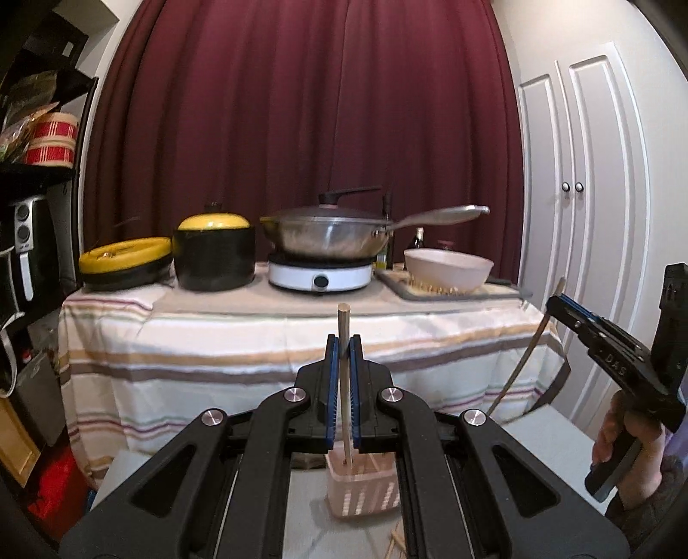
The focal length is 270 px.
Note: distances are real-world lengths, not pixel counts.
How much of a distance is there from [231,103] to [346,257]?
2.501 ft

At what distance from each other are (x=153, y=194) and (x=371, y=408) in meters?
1.061

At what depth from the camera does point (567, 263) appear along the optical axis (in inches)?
29.72

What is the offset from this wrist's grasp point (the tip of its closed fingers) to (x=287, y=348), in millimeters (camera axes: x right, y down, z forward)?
(-99, 87, 311)

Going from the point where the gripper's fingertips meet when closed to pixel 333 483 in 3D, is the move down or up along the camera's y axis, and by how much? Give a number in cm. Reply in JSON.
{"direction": "down", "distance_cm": 21.8}

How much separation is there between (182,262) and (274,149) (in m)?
0.520

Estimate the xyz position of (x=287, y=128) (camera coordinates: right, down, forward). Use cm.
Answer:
(-20.4, -53.4, 82.4)

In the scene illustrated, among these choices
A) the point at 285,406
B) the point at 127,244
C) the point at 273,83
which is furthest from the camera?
the point at 273,83

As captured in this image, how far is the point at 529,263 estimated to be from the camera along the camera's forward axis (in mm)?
975

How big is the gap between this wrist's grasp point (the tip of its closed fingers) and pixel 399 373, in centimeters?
38.6

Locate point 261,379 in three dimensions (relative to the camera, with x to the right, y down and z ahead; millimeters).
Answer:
(-147, 180, 428)

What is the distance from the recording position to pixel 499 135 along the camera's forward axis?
31.23 inches

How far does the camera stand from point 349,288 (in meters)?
0.572

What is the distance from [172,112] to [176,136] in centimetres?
12.3

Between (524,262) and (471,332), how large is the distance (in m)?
0.773

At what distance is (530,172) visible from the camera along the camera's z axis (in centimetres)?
90.8

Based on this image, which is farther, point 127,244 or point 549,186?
point 549,186

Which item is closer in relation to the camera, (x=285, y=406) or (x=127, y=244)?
(x=285, y=406)

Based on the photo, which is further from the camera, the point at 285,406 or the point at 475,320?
the point at 475,320

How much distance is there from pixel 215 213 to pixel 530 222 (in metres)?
1.205

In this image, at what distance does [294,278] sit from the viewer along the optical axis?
0.548 m

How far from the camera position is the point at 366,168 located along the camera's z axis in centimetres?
90.6

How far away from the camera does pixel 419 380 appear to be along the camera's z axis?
484 millimetres

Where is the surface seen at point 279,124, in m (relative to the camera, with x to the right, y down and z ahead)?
(-0.228, -0.544, 0.805)

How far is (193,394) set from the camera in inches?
16.37

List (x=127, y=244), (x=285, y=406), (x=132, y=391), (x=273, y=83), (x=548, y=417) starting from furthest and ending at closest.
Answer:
(x=273, y=83)
(x=127, y=244)
(x=548, y=417)
(x=132, y=391)
(x=285, y=406)

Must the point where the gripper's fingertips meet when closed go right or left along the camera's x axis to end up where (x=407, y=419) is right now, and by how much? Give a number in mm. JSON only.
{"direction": "right", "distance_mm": 18}
